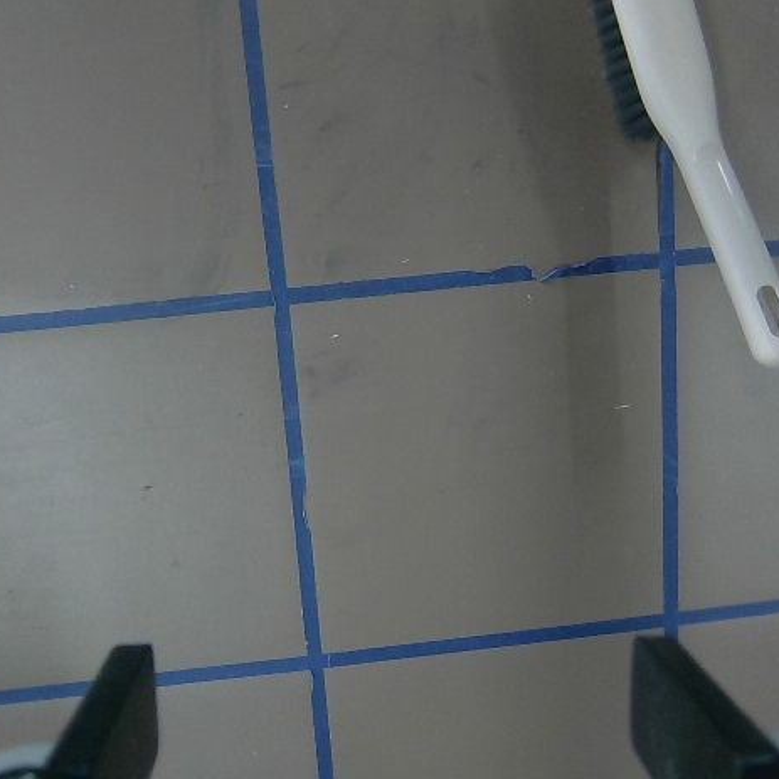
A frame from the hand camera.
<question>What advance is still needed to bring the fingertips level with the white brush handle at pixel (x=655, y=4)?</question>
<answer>Roughly 260 millimeters.</answer>
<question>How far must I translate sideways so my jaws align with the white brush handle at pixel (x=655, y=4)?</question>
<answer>154 millimeters to the right.</answer>
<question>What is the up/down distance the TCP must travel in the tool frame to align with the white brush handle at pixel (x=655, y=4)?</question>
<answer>227 millimeters up.</answer>
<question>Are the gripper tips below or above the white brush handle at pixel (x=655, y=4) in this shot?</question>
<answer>Below.</answer>
